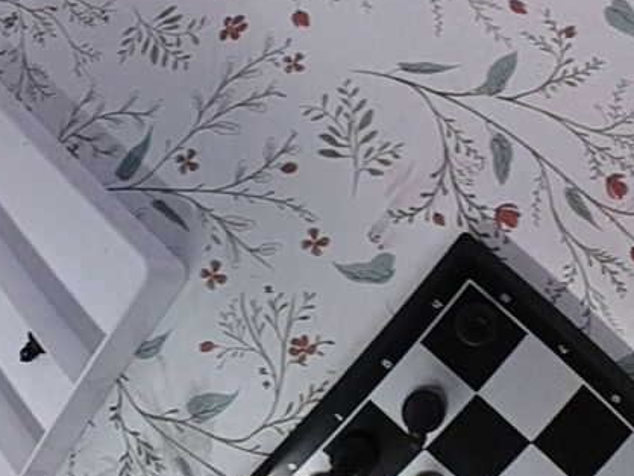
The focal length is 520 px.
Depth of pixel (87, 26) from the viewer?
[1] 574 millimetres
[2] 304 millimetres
[2] 304 millimetres
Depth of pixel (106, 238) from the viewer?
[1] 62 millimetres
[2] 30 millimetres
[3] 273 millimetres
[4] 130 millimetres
[3] 273 millimetres
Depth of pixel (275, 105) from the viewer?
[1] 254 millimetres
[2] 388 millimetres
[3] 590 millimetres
[1] 254 millimetres
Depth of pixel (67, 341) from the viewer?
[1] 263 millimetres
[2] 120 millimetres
[1] 263 millimetres
